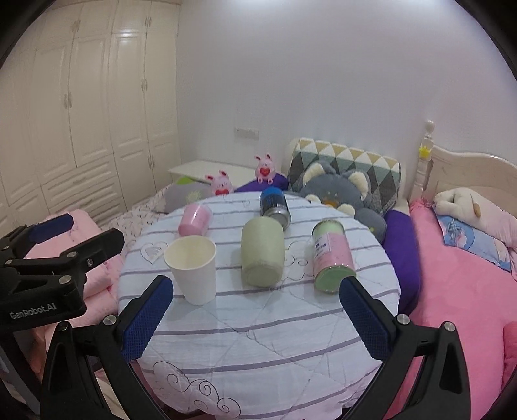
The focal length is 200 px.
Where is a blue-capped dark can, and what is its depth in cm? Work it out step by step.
Pixel: (273, 204)
Edge pixels: (260, 213), (287, 205)
Size in the image = sqrt((287 - 260)^2 + (213 - 205)^2) = 28 px
True size ≈ 6.1 cm
Depth = focal length * true size / size in the image = 200 * 6.1 / 28 = 43.6 cm
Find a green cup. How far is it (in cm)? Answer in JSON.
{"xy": [262, 250], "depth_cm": 29.8}
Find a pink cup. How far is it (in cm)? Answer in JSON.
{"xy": [196, 219], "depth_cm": 39.4}
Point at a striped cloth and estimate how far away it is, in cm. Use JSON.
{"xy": [282, 352], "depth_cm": 20.9}
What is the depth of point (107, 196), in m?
1.505
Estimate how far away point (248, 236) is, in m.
0.330
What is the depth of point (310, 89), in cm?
104.5
